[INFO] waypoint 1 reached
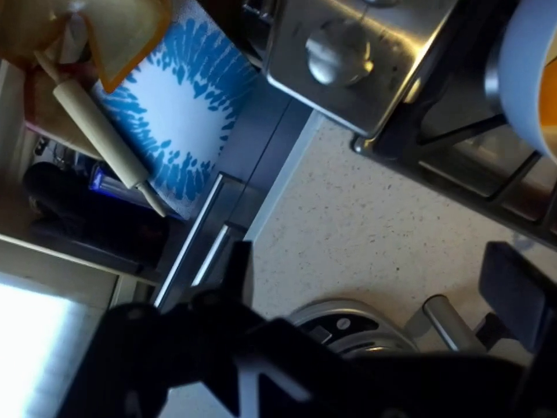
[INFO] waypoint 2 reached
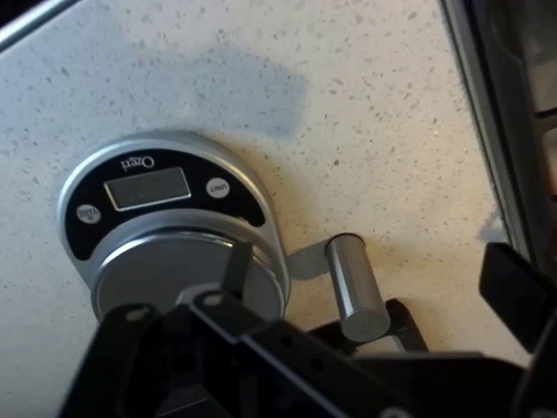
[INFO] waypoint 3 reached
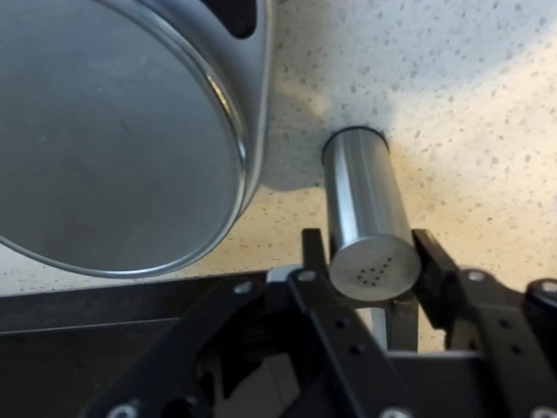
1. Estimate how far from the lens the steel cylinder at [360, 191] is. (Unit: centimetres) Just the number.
16.8
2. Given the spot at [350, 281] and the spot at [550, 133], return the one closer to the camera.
spot at [350, 281]
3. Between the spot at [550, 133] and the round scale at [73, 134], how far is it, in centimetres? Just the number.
21.6
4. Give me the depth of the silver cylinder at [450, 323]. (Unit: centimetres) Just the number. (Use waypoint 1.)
46.8
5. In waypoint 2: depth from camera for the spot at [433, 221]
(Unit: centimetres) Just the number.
34.1
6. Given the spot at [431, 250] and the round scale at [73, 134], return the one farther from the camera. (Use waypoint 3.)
round scale at [73, 134]
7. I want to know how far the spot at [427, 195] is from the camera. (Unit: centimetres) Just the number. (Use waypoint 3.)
23.1
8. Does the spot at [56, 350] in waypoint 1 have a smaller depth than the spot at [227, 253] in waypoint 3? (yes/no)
no
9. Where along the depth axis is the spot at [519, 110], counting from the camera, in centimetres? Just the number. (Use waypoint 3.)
19.7
